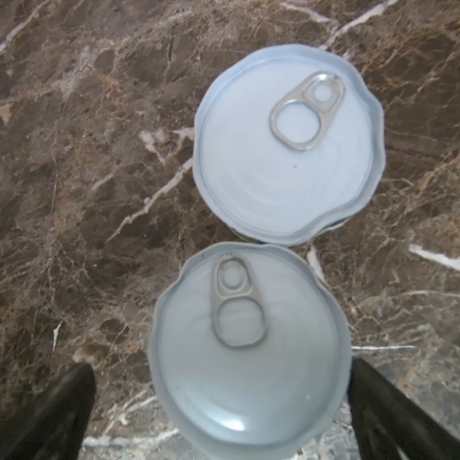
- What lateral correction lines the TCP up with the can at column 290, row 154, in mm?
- 29 millimeters to the right
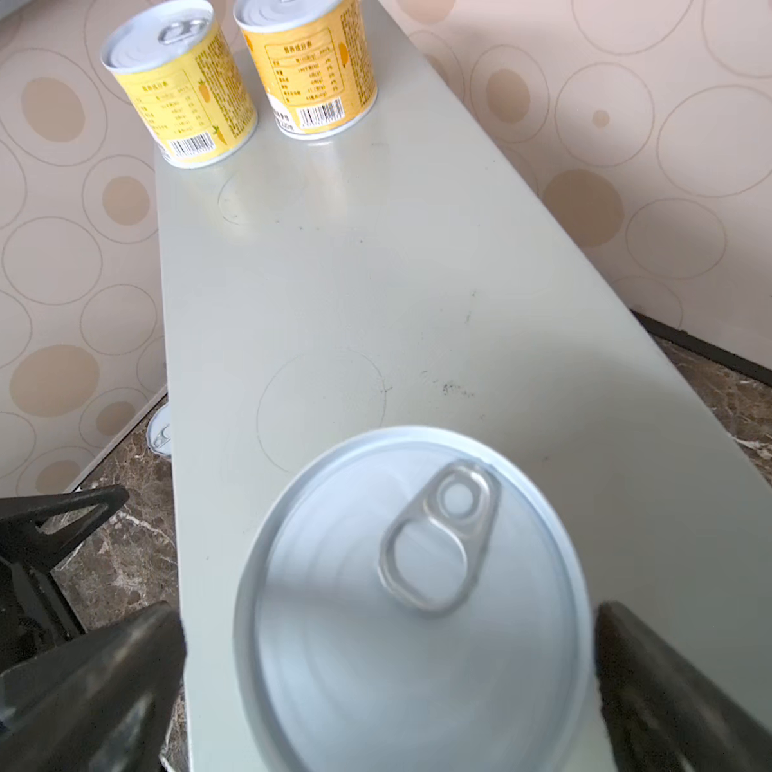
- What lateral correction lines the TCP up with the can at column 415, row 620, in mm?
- 7 millimeters to the right
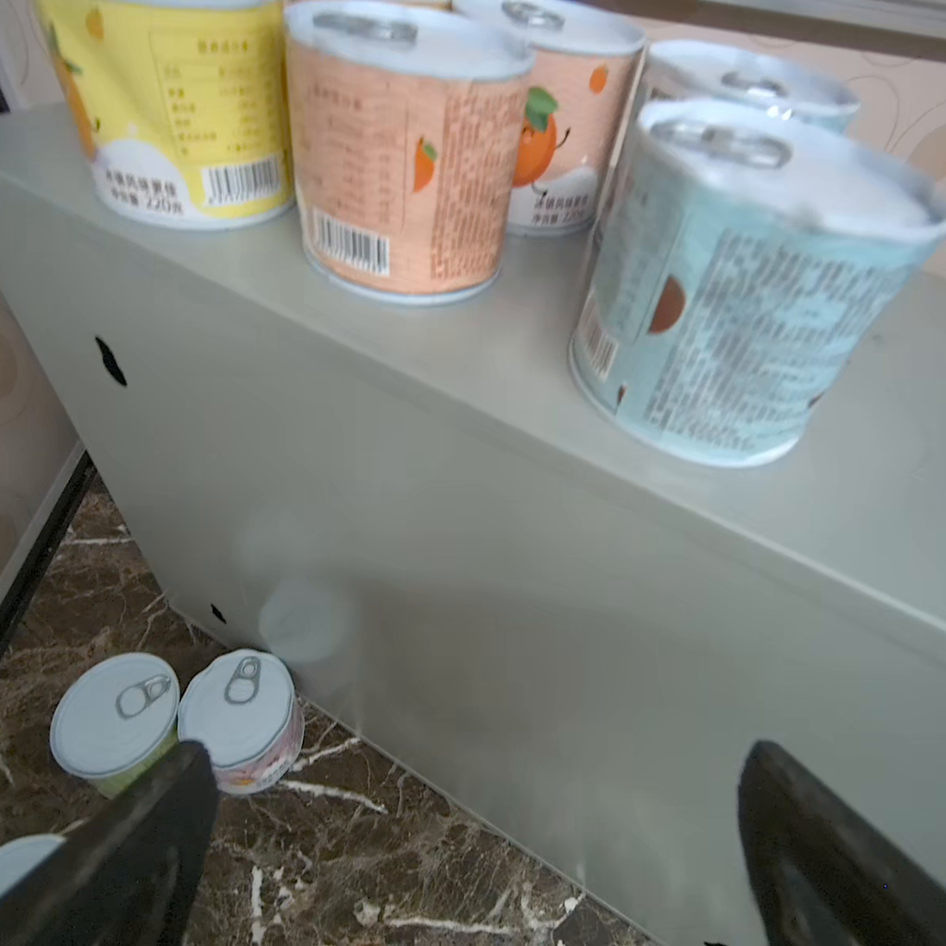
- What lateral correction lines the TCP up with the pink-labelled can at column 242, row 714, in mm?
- 157 millimeters to the left
